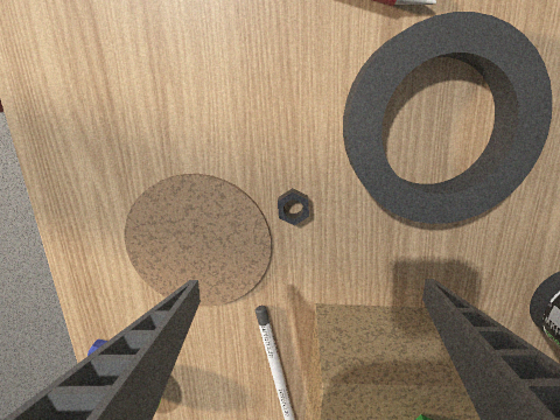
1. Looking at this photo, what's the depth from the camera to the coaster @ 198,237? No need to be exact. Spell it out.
Twenty-three centimetres
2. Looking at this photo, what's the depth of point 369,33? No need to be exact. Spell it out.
Nineteen centimetres
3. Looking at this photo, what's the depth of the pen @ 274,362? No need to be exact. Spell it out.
Twenty-five centimetres
